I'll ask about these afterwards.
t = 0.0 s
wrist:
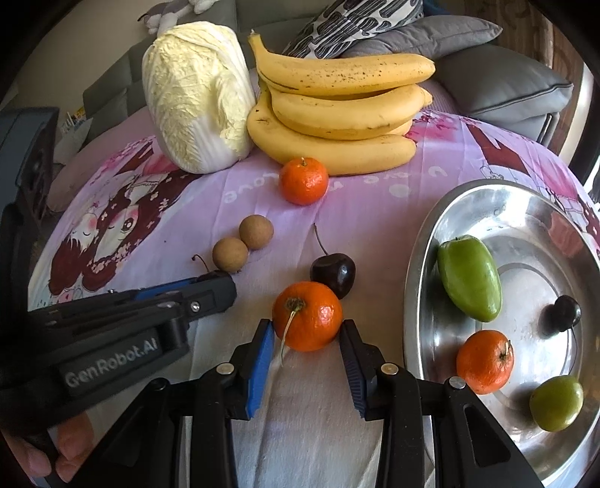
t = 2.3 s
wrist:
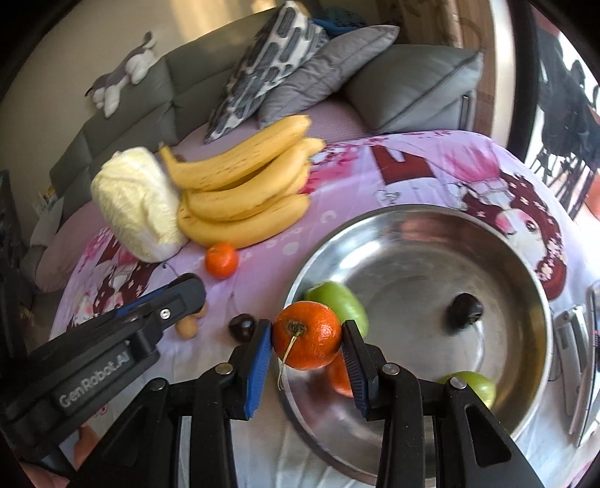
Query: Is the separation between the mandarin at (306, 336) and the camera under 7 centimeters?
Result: no
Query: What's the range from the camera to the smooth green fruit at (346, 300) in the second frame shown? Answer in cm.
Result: around 16.9 centimeters
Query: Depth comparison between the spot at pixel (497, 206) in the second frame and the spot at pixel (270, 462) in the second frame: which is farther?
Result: the spot at pixel (497, 206) in the second frame
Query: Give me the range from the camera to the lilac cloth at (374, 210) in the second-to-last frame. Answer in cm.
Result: around 17.0 centimeters
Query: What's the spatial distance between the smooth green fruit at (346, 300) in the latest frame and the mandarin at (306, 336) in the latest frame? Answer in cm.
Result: around 7.2 centimeters
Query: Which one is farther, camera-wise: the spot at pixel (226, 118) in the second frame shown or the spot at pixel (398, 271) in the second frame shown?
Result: the spot at pixel (226, 118) in the second frame shown
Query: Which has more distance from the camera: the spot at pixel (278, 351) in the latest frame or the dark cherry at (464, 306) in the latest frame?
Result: the dark cherry at (464, 306) in the latest frame
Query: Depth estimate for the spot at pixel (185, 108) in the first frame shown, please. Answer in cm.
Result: around 14.0 centimeters
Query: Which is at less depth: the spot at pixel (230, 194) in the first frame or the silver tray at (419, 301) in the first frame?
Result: the silver tray at (419, 301) in the first frame
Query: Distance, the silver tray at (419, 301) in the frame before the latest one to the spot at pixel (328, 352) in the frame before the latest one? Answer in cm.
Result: around 5.8 centimeters
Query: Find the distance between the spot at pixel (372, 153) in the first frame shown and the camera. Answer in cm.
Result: around 18.6 centimeters
